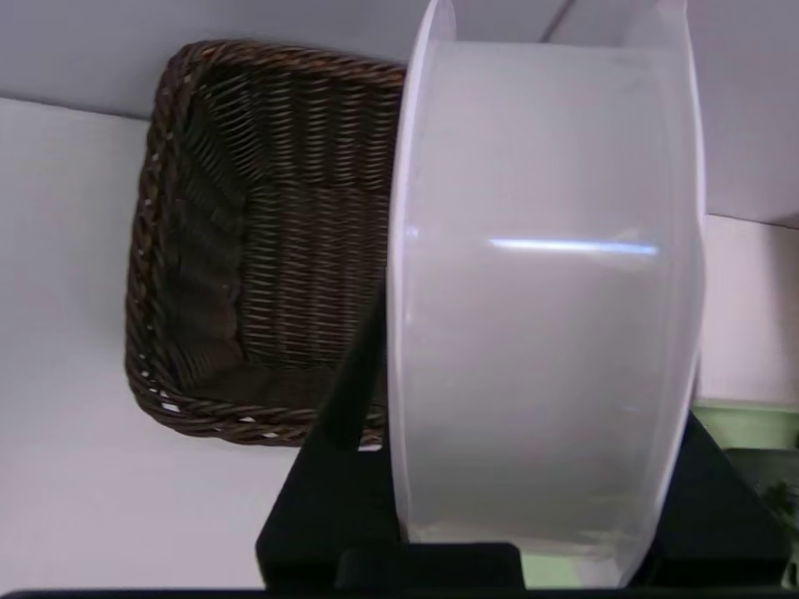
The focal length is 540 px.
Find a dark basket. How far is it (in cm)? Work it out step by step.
Position in the image: (183, 249)
Opposite edges: (236, 443), (281, 44)
Apparent size = √((281 - 236)² + (443 - 44)²) = 402 px
Actual size ≈ 20.1 cm
Depth = focal length × actual size / apparent size = 540 × 20.1 / 402 = 27.0 cm
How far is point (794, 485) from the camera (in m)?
0.329
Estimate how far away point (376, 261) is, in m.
0.372
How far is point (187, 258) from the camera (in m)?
0.271
